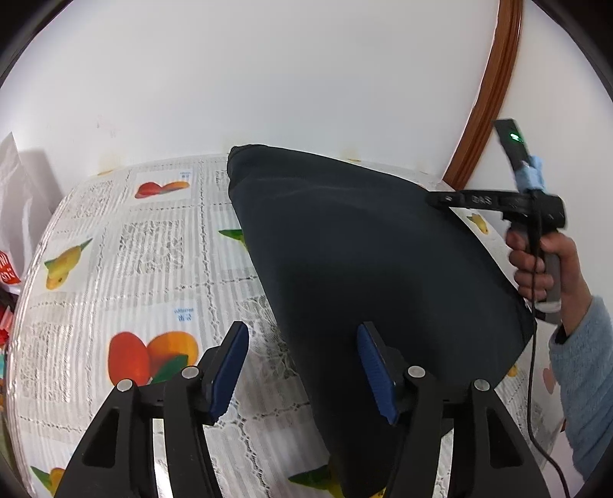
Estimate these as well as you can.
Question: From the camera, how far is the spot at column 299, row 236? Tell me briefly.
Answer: Maybe 179mm.

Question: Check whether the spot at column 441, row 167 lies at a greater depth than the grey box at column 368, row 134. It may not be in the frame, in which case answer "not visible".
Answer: not visible

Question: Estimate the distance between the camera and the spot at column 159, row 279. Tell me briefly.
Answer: Around 191mm.

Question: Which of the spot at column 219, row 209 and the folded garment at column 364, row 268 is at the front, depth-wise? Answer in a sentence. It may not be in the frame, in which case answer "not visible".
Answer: The folded garment at column 364, row 268 is the nearer one.

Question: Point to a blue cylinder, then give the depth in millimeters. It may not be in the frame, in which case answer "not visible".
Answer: not visible

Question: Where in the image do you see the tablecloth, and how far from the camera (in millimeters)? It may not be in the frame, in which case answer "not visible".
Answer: column 127, row 268, 187mm

